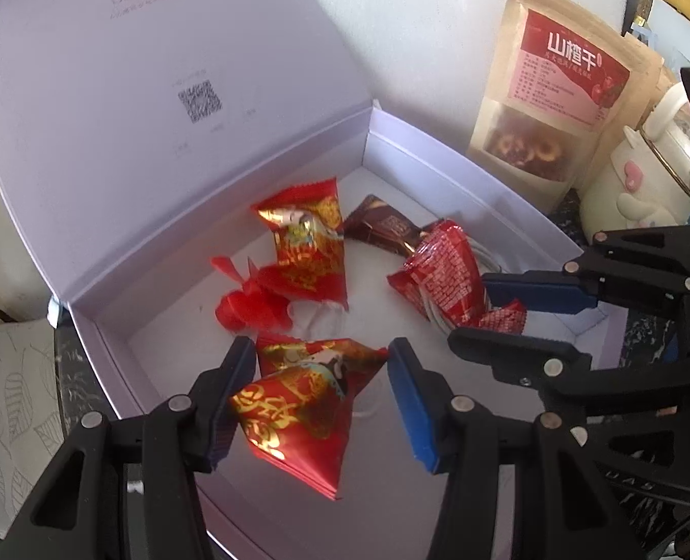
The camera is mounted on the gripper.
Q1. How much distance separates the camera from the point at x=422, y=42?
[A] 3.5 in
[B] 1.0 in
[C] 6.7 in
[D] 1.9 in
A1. C

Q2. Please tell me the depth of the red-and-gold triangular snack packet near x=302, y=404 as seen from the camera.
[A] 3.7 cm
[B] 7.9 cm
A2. B

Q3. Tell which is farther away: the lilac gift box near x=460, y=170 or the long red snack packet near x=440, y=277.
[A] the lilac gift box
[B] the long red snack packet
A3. A

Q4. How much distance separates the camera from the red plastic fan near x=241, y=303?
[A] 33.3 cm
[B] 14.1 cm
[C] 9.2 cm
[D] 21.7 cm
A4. B

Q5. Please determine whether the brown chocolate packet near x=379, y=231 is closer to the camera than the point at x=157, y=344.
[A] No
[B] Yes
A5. A

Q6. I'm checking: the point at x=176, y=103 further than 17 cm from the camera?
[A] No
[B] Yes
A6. A

